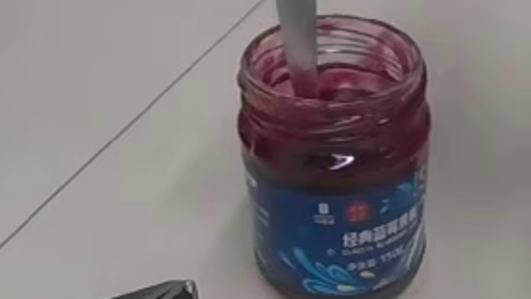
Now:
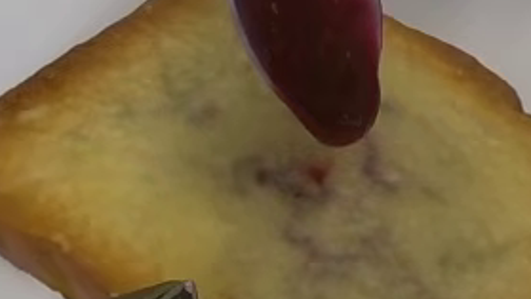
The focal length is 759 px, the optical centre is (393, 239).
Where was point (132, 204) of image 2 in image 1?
out of view
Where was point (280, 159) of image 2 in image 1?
out of view
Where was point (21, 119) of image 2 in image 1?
out of view
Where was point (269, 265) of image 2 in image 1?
out of view
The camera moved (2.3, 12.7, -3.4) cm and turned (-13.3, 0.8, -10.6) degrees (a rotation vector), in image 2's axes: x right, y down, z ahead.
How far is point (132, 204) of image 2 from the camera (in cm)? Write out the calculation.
In image 1: out of view, so can't triangulate
Depth by eye ≈ 15.6 cm
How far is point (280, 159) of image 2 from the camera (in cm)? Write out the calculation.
In image 1: out of view, so can't triangulate
Depth by eye ≈ 17.0 cm
